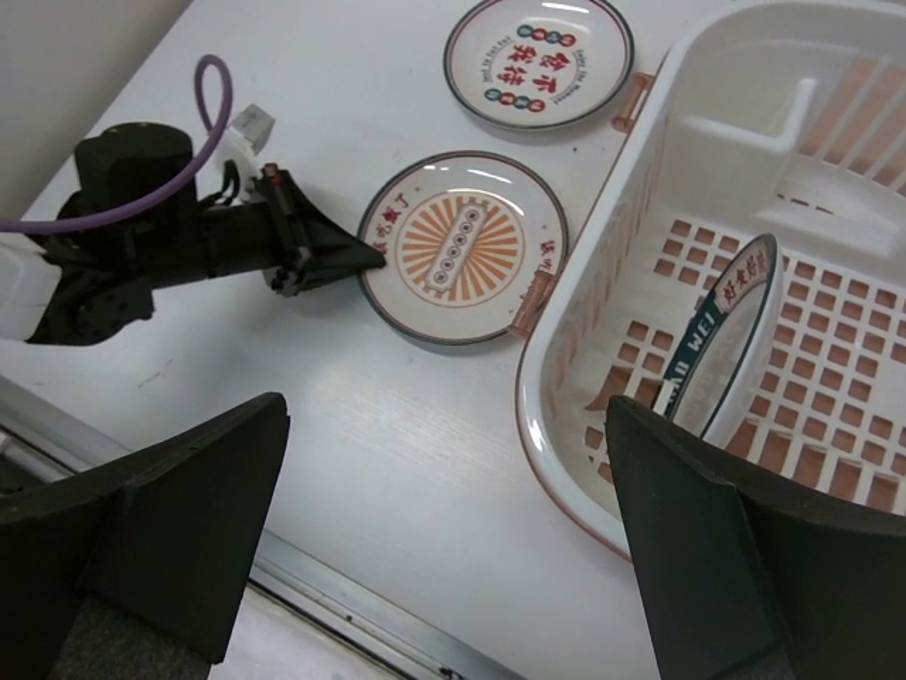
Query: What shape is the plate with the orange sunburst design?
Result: Round
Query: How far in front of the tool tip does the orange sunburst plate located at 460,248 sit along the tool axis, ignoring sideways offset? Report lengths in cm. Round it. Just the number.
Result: 33
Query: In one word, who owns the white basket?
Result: Unknown; the photo can't show it.
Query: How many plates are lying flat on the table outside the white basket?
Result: There are two plates lying flat on the table outside the basket.
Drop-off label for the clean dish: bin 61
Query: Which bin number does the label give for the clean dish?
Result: Bin 61
